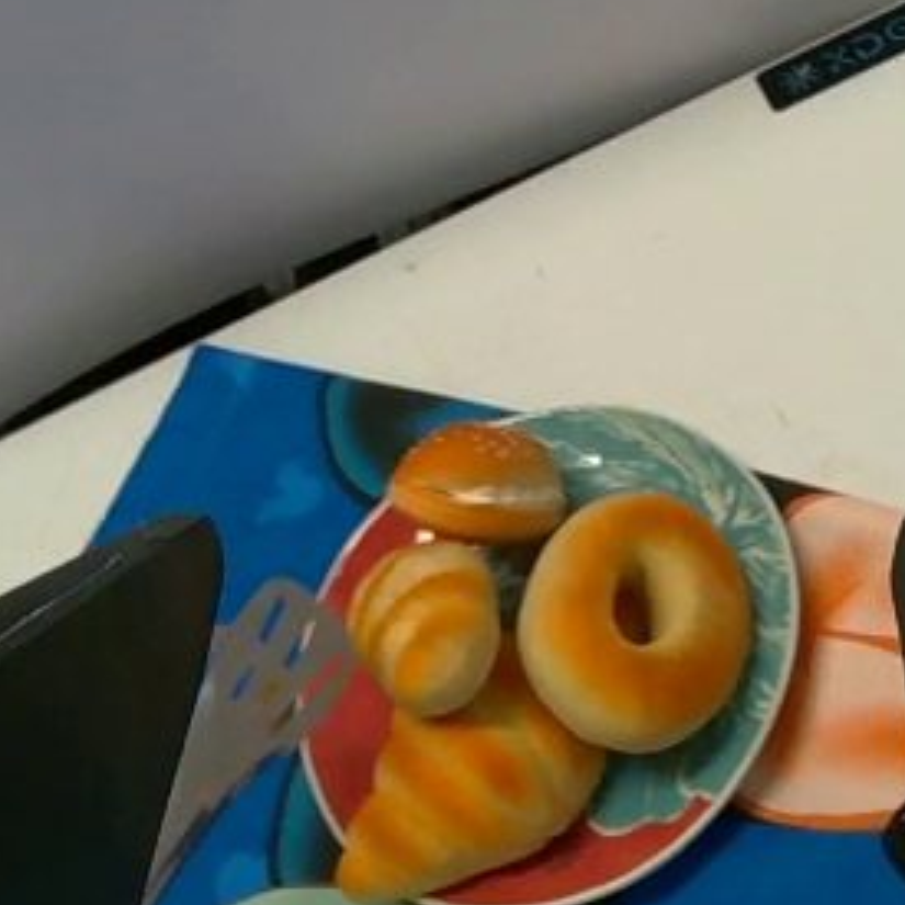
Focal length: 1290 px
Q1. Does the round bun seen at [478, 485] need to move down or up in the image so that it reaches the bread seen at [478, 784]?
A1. down

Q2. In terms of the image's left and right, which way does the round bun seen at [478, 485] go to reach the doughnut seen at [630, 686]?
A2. right

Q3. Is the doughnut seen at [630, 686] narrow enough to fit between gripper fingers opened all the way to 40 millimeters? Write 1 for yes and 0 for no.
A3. 0

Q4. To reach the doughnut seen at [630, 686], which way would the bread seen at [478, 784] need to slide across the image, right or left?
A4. right

